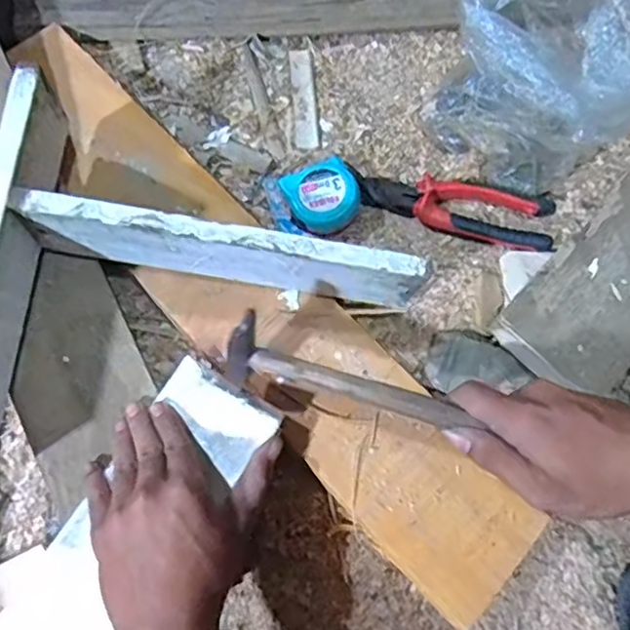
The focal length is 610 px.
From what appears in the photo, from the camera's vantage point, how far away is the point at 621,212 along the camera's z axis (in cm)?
50.0

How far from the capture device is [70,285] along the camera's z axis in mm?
454

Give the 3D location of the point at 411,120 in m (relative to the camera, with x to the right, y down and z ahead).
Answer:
(0.088, -0.178, 0.561)

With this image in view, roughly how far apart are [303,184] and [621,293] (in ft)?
0.870

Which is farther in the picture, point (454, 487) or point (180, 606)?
point (454, 487)

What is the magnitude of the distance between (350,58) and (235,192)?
0.596 feet

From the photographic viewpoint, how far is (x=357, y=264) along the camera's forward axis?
39.9cm

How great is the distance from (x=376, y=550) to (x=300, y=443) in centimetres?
10.0

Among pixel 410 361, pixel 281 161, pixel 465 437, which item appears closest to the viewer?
pixel 465 437

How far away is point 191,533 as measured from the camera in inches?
13.91

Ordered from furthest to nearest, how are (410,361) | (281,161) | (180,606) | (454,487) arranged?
1. (281,161)
2. (410,361)
3. (454,487)
4. (180,606)

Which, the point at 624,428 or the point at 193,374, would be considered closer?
the point at 624,428

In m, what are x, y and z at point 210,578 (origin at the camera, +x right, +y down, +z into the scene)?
(-0.060, 0.151, 0.351)

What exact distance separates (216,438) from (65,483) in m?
0.114

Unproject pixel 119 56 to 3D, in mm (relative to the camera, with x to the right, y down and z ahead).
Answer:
(-181, -239, 566)

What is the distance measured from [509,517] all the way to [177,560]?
231mm

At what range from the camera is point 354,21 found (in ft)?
1.886

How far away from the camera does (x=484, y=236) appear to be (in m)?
0.502

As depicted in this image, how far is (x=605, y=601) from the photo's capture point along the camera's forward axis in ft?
1.496

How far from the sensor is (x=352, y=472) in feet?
1.425

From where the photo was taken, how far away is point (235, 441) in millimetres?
416

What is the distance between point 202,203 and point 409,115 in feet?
0.695
